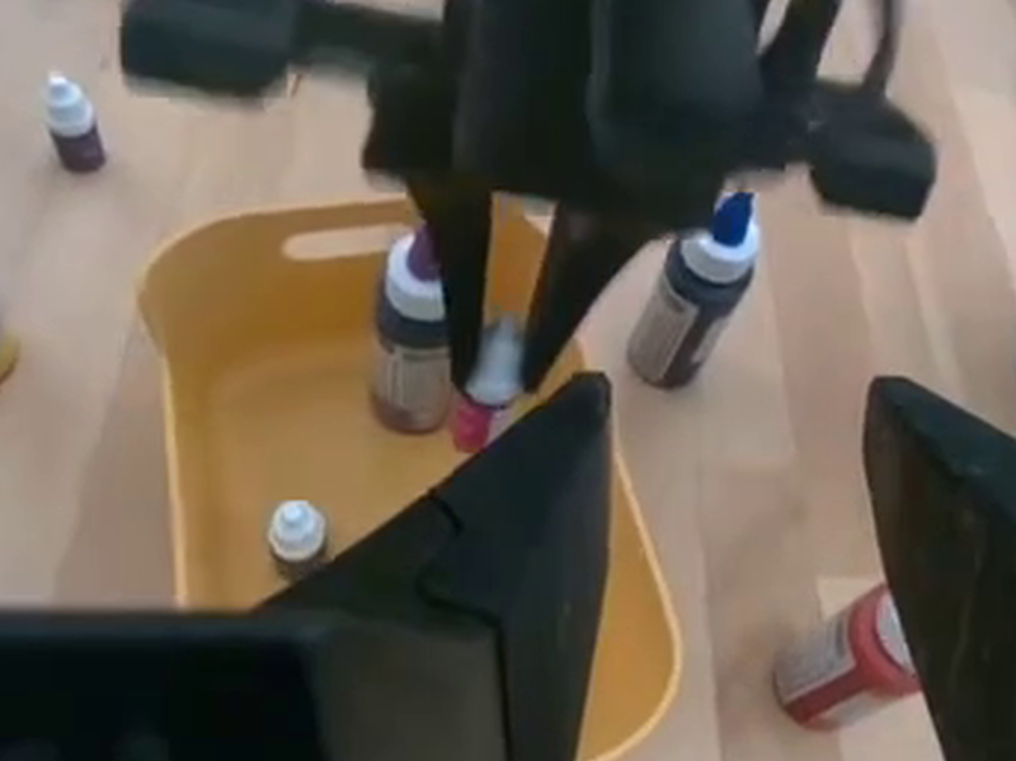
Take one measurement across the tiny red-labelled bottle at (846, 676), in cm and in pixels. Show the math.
Actual span ≈ 3.3 cm
Opposite edges: (823, 623), (864, 715)
Apparent span = √((864 − 823)² + (715 − 623)²) = 101 px
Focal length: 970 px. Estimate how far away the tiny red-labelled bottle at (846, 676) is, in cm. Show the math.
Depth = focal length × actual span ÷ apparent span = 970 × 3.3 ÷ 101 = 31.7 cm
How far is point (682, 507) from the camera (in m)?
0.402
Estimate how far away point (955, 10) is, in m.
0.658
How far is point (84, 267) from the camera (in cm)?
39.9
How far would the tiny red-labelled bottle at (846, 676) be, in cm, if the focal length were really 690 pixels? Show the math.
Depth = focal length × actual span ÷ apparent span = 690 × 3.3 ÷ 101 = 22.5 cm
